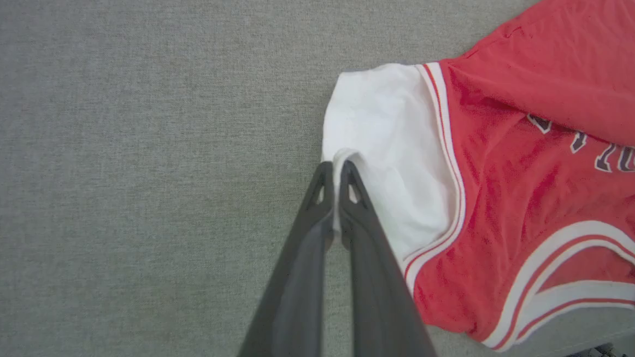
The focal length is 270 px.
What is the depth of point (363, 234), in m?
0.07
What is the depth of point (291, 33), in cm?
17.8
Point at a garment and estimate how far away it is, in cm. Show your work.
Pixel: (508, 140)
Edges: (479, 42), (593, 306)
Apparent size = √((593 − 479)² + (306 − 42)²) = 288 px
Real size ≈ 20.8 cm
Distance from the camera = focal length × real size ÷ apparent size = 270 × 20.8 ÷ 288 = 19.5 cm
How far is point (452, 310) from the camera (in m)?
0.16
